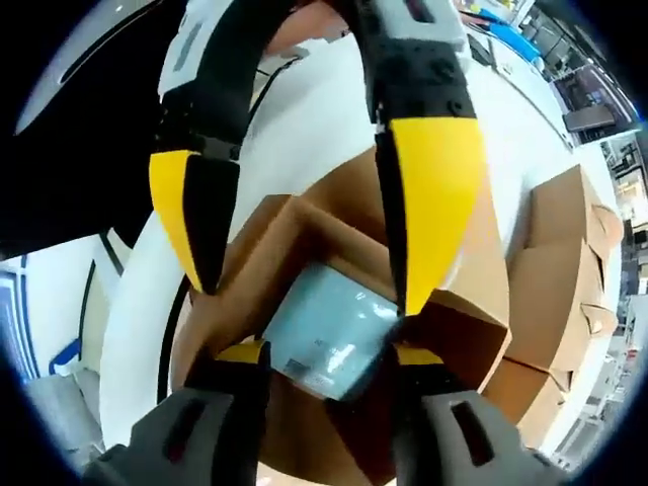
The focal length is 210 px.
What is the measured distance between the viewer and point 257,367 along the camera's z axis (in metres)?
0.078

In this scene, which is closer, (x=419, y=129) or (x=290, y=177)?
(x=419, y=129)

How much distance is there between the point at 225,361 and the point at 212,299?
3.2 centimetres

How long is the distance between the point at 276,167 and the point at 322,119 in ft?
0.192

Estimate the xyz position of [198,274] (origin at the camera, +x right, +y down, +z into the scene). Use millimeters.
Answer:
(-41, 10, 59)

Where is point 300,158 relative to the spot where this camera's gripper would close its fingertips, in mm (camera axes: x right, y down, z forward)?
(-32, -121, 25)

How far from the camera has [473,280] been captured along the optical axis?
0.195ft

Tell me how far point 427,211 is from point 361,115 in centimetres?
15.7

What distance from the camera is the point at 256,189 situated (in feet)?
0.486

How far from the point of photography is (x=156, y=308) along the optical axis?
0.133 meters

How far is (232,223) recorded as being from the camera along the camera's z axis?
145mm

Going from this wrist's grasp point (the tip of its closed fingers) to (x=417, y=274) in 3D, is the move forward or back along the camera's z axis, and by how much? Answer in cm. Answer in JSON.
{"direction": "back", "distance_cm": 7.9}

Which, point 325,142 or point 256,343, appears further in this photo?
point 325,142

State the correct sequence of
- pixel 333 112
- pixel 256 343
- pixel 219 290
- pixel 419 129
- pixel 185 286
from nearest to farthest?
1. pixel 419 129
2. pixel 219 290
3. pixel 256 343
4. pixel 185 286
5. pixel 333 112

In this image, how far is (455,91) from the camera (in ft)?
0.120

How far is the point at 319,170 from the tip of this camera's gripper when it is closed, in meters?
0.113

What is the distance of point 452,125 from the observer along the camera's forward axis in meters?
0.036

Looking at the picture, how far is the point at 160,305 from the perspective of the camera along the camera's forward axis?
13.3cm

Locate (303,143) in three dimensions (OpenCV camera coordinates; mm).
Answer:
(-19, -80, 155)

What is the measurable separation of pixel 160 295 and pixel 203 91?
16.5cm

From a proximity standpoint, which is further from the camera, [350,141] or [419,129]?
[350,141]

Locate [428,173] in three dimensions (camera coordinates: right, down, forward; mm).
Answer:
(21, -15, 40)

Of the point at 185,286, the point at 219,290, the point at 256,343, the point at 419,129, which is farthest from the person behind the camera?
the point at 185,286

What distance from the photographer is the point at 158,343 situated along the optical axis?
128 millimetres

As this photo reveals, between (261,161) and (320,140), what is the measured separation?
0.049 m

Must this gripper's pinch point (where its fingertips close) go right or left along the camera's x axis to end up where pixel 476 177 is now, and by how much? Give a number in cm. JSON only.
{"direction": "right", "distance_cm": 2.3}
